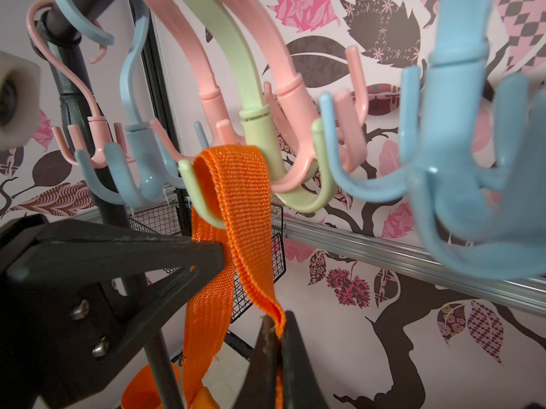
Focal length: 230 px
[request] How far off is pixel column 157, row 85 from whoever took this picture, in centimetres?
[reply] 56.5
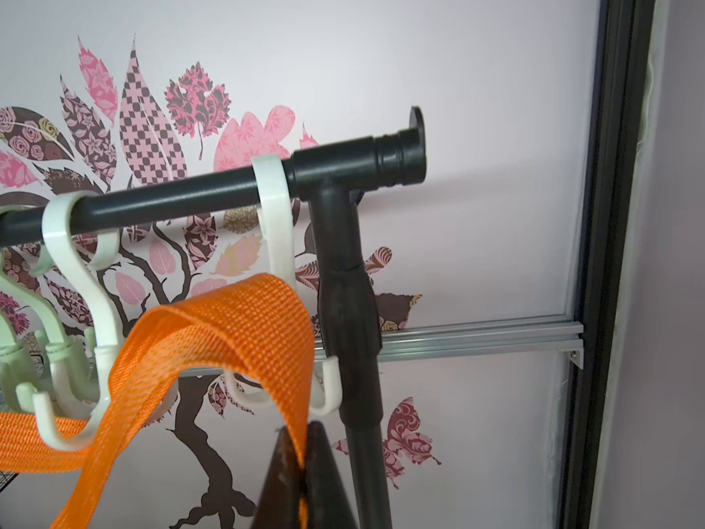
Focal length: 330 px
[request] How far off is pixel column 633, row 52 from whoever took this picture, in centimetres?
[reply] 36.1
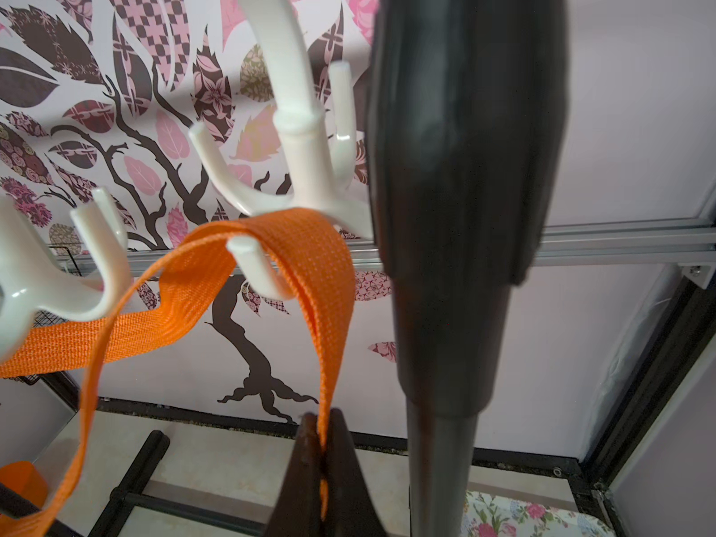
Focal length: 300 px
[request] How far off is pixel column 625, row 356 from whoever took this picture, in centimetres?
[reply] 46.5
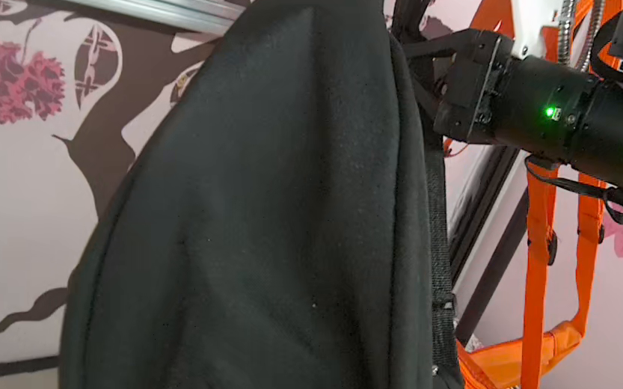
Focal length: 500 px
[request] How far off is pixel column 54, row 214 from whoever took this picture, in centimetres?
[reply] 61.8
